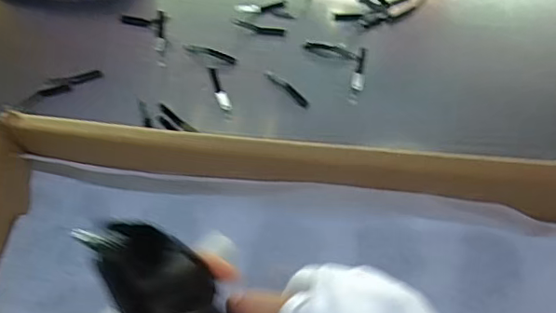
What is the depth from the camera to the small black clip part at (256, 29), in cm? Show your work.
Edge pixels: (233, 22), (286, 33)
Physical size parallel to the image plane ≈ 5.2 cm
Size in the image = √((286 − 233)² + (33 − 22)²) = 54 px
Focal length ≈ 530 px
Depth = focal length × physical size / size in the image = 530 × 5.2 / 54 = 51.0 cm
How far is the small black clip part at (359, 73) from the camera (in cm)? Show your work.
Edge pixels: (363, 47), (355, 94)
Physical size parallel to the image plane ≈ 4.4 cm
Size in the image = √((363 − 355)² + (94 − 47)²) = 48 px
Depth = focal length × physical size / size in the image = 530 × 4.4 / 48 = 48.6 cm
